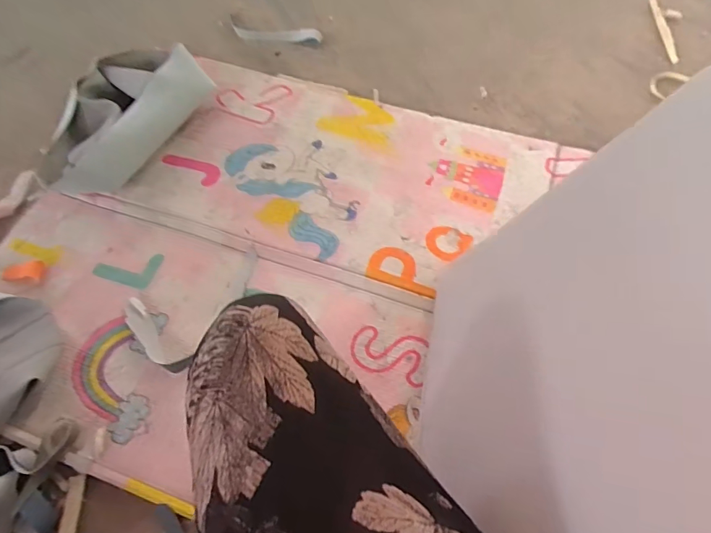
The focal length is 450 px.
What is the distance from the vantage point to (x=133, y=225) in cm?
78.5

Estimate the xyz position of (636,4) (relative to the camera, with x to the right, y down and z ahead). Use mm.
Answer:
(657, -612, 1042)

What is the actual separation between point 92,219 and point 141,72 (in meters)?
0.296

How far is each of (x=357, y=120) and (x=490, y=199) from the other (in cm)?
30.3

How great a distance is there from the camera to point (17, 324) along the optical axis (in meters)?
0.805

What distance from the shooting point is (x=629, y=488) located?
0.310 metres

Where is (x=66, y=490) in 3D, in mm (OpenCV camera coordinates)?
(-415, 322, 641)

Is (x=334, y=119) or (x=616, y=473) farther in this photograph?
(x=334, y=119)

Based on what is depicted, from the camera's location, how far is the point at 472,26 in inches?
41.19

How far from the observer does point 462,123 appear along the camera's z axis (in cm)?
87.7

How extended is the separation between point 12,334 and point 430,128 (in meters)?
0.853

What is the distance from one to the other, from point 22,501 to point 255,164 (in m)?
0.633

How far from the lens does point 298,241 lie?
0.775 m

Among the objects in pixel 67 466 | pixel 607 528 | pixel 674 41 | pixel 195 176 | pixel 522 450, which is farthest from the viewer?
pixel 674 41

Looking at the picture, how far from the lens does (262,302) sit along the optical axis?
1.277 ft

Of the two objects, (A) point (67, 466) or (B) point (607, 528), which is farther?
(A) point (67, 466)

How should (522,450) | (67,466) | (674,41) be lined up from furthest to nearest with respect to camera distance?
(674,41) > (67,466) > (522,450)

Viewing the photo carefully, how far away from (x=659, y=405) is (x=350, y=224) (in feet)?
1.790

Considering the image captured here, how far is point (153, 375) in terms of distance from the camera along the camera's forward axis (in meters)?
0.687

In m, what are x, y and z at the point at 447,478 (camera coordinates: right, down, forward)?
(0.104, 0.240, 0.503)

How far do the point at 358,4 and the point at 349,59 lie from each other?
0.197m

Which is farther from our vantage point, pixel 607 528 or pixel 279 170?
pixel 279 170

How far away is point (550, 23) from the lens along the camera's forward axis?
1057 millimetres
